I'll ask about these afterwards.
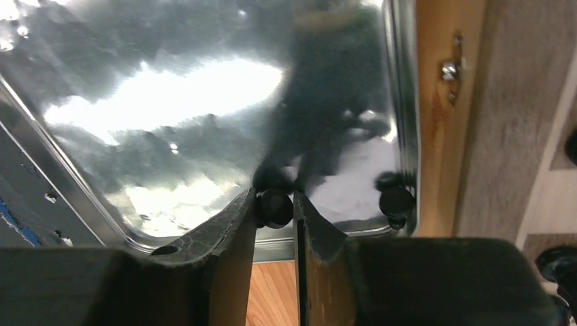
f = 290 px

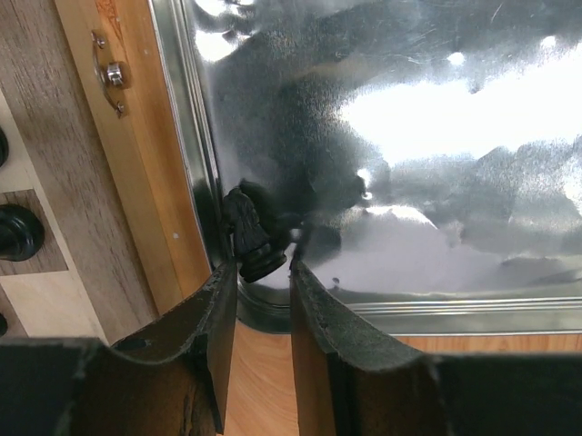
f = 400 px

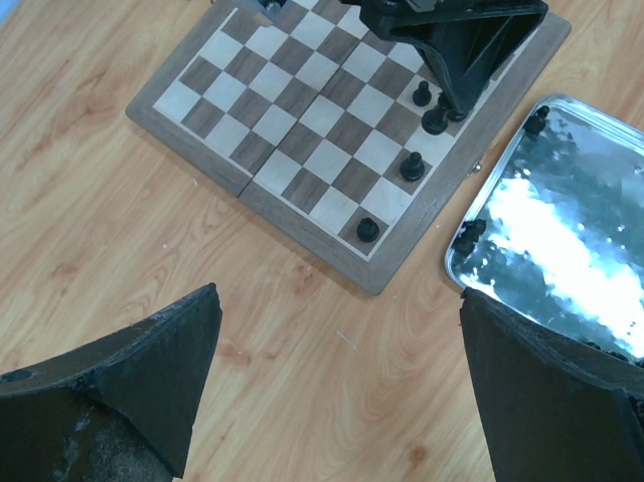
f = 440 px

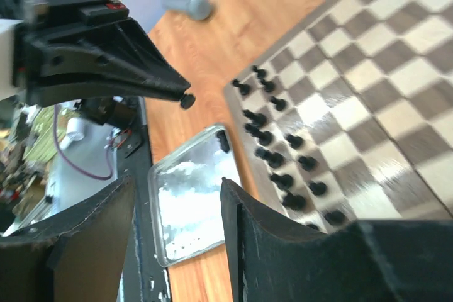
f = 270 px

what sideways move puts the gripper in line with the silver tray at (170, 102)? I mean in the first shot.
0.045 meters left
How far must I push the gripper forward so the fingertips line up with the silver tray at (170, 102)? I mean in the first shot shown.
~0.021 meters
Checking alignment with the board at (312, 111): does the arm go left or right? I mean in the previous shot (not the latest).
Left
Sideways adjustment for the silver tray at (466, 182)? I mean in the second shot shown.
0.065 meters right
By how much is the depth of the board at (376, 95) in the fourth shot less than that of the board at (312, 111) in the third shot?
0.111 meters
